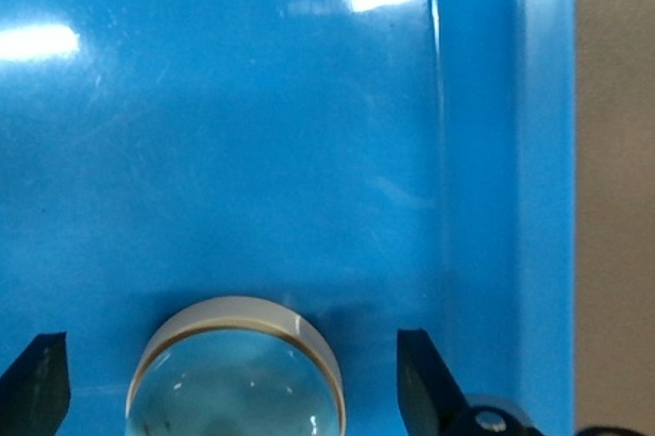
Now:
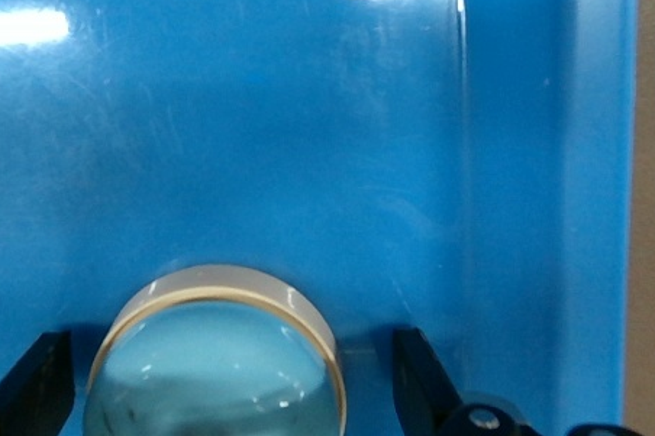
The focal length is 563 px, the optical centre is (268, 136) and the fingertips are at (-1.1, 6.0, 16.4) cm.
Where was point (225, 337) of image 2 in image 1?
[242, 360]
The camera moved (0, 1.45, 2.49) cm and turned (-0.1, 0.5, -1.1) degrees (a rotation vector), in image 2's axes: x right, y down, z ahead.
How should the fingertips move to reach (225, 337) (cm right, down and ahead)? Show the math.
Same point in image 1: (242, 360)
Lens distortion: small
Without the rotation = (242, 360) rotated by (0.1, -0.5, 1.1) degrees = (233, 358)
Disparity in y = 358 − 337 = 21 px
Pixels from centre = 358 − 136 = 222 px
Depth = (focal length × move down − pixels from centre × move ahead) / disparity = (563 × 1.45 − 222 × 2.49) / 21 = (816.35 − 552.78) / 21 = 263.57 / 21 = 12.6 cm
Right of the camera = (x − centre x) × depth / focal length = (225 − 268) × 12.6 / 563 = -1.0 cm
Down from the camera = (y − centre y) × depth / focal length = (337 − 136) × 12.6 / 563 = 4.5 cm
From the fingertips = (right, down, depth) − fingertips = (-1.0, 4.5, 12.6) − (-1.1, 6.0, 16.4) = (0.1, -1.5, -3.8) cm
Between the fingers? no
